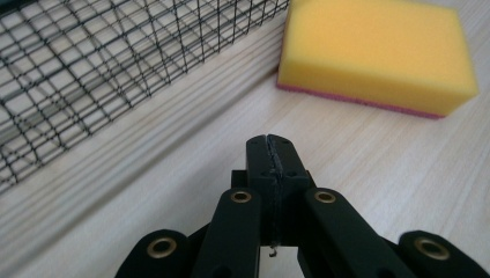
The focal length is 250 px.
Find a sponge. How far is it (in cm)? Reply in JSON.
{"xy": [376, 52], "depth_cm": 14.4}
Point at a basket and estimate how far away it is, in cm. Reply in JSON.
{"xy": [114, 64], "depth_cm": 16.0}
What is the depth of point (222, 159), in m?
0.140
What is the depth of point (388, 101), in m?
0.155
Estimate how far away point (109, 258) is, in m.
0.116
